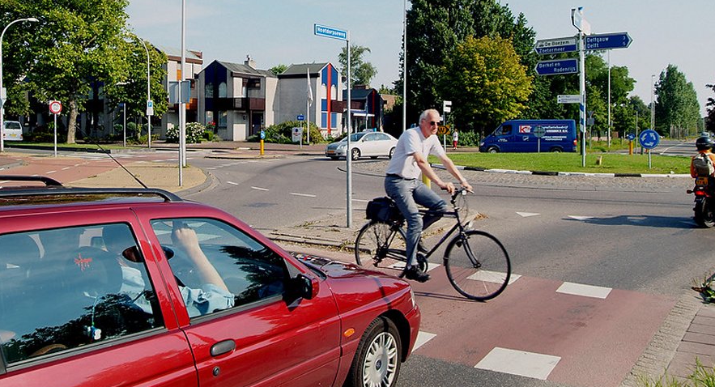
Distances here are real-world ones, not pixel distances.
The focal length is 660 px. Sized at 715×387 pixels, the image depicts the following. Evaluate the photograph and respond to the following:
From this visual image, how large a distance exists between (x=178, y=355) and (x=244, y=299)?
24.6 inches

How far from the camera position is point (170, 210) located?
3318 millimetres

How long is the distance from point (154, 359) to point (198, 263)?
2.36 feet

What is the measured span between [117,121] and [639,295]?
64.0 metres

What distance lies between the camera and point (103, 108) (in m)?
68.0

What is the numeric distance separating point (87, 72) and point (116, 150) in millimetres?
8121

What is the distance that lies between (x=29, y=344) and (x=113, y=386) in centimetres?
37

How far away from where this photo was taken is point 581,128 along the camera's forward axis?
25272 millimetres

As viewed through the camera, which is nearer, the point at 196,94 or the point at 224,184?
the point at 224,184

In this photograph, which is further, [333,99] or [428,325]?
[333,99]

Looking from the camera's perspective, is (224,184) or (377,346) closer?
(377,346)

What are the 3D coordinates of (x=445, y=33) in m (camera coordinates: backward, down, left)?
(-61.39, -14.84, -8.18)

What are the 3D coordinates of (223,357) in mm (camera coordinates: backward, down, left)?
(-3186, 792, 650)

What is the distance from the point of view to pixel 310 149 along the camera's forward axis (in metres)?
47.3

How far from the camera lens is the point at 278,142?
56221mm

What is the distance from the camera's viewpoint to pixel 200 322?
126 inches

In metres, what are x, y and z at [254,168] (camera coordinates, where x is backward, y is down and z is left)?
(-27.27, -1.02, 4.26)

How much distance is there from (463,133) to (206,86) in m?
26.0

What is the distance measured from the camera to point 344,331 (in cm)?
399

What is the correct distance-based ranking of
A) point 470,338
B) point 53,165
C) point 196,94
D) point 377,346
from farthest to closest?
point 196,94
point 53,165
point 470,338
point 377,346

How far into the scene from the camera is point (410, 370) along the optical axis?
5.01 meters

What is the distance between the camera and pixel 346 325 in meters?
4.01

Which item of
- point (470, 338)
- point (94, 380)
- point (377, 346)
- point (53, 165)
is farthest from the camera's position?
point (53, 165)
